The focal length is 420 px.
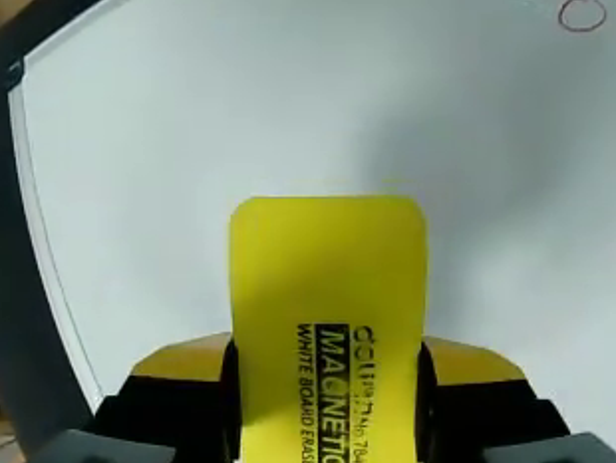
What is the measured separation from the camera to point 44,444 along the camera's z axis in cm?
25.8

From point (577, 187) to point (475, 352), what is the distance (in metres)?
0.144

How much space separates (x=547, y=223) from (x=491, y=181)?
0.123ft

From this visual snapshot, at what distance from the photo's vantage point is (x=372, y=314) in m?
0.096

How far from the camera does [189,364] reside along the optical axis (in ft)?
0.290

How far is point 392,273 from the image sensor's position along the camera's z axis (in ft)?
0.316

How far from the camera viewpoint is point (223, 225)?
222 mm

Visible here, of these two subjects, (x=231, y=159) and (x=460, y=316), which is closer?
(x=460, y=316)

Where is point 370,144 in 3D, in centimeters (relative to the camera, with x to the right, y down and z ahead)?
(3.2, -4.4, 20.6)

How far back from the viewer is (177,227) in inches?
8.97

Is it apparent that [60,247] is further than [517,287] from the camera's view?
Yes

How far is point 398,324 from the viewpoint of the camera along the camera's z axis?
9.6 centimetres

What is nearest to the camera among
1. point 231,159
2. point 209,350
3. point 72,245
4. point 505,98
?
point 209,350

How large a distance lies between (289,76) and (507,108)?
11.8cm

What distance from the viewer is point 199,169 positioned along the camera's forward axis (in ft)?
0.737

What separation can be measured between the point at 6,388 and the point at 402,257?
346 mm

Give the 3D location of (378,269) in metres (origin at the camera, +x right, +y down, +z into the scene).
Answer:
(0.016, 0.009, 0.096)

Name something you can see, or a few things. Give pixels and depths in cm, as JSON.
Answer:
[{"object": "eraser", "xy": [322, 360], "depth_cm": 9.5}]
